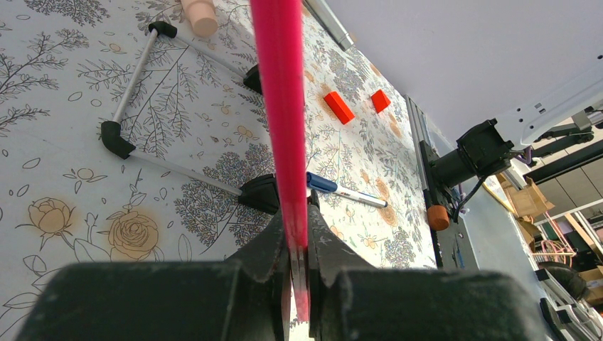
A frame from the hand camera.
1. The marker is to the right of the end effector, true? Format: JSON
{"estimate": true}
2. Estimate depth: the marker. Answer in centimeters. Format: JSON
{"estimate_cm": 31.5}
